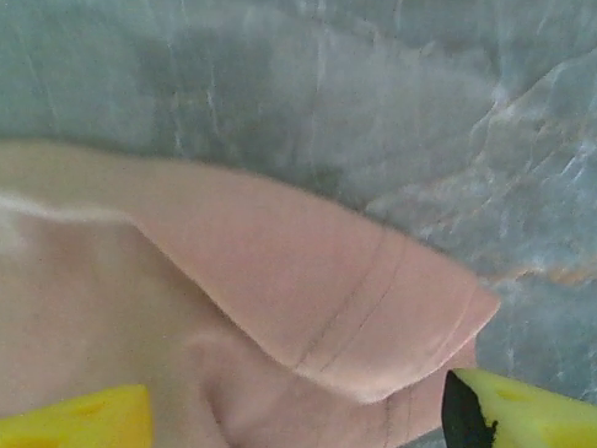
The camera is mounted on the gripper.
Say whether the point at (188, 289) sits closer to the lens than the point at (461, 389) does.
No
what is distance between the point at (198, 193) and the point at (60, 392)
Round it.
About 3 inches apart.
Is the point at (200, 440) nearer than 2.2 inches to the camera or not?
No
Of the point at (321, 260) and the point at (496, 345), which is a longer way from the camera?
Looks like the point at (496, 345).
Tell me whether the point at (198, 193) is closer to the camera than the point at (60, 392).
Yes
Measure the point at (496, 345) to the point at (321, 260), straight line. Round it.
They're about 3 inches apart.
